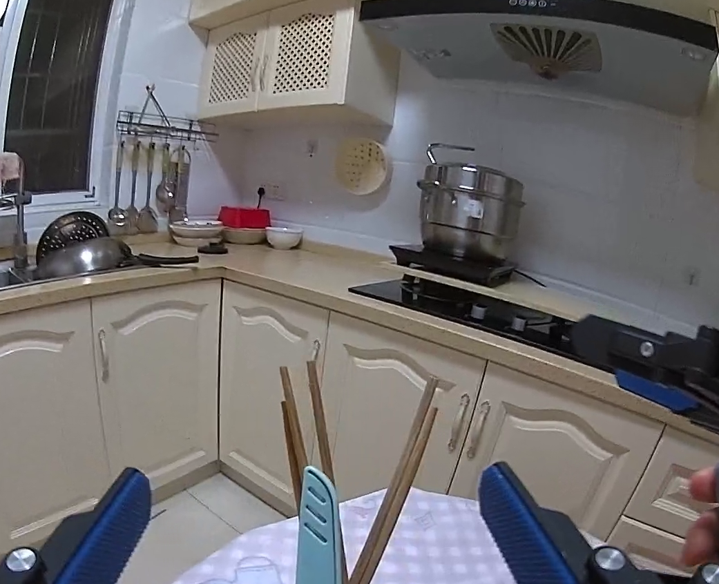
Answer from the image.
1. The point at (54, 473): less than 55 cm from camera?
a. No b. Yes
a.
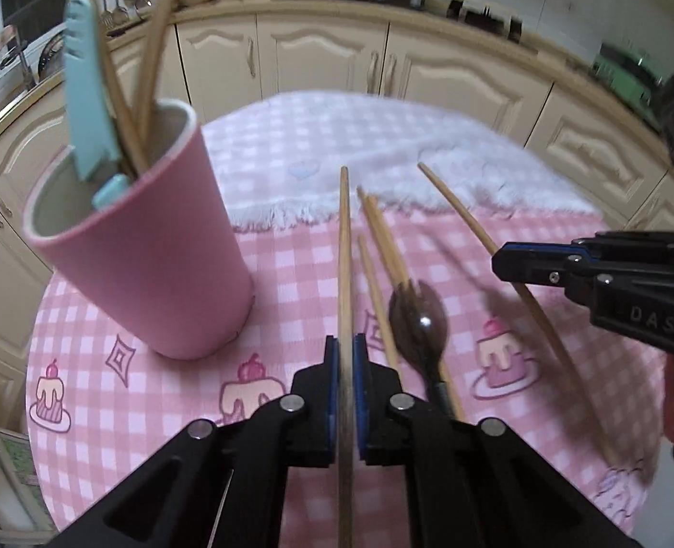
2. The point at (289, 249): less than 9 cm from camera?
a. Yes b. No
b.
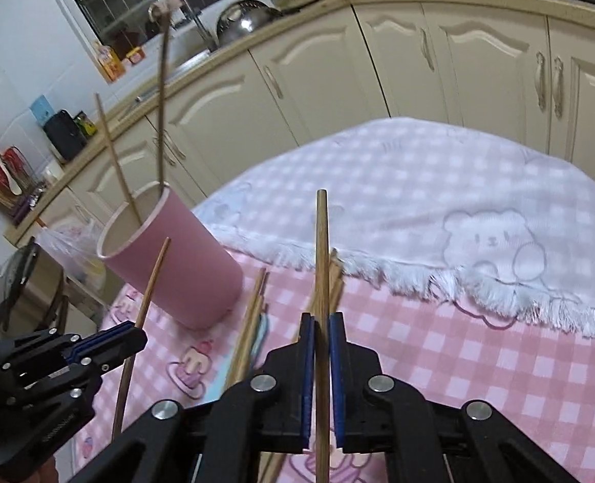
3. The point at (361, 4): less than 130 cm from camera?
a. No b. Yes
b.
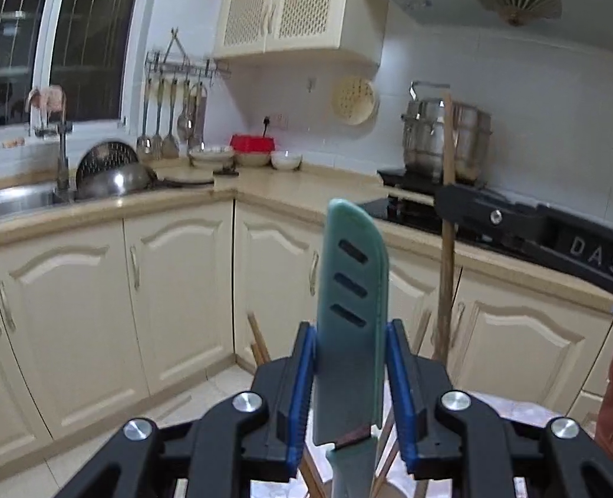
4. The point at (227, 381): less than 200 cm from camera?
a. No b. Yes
b.
